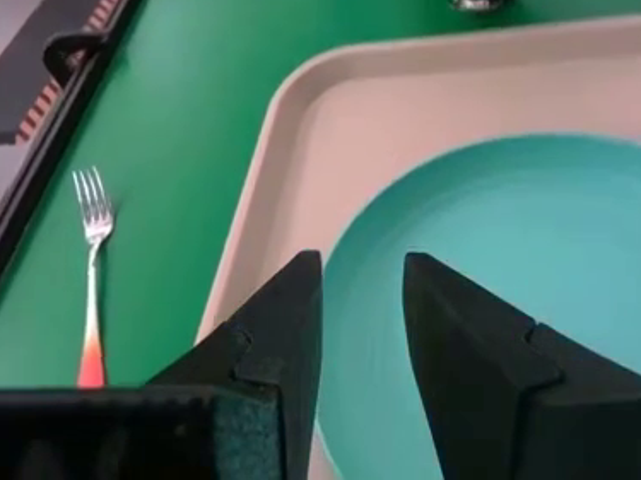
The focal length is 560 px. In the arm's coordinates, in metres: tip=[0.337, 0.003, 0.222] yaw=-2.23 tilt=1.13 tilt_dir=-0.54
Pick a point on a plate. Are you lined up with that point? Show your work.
Plate: at (592, 226)
Going straight down, the gripper lands: below the image
Error right in the image ≈ 0.111 m
Error up in the image ≈ 0.152 m
Image right, in the arm's axes = (cos(yaw), sin(yaw)) = (cos(-2.23), sin(-2.23)) = (-0.612, -0.790)
Image up, in the arm's axes = (-sin(yaw), cos(yaw)) = (0.790, -0.612)
Move = error right × image right + error up × image up = 0.111 × (-0.612, -0.790) + 0.152 × (0.790, -0.612) = (0.052, -0.181) m
Target = tip + move = (0.337, 0.003) + (0.052, -0.181) = (0.389, -0.178) m
Length of the move = √(0.052² + (-0.181)²) = 0.188 m
Lined up (within 0.02 m)? 0.188 ≥ 0.02, so no
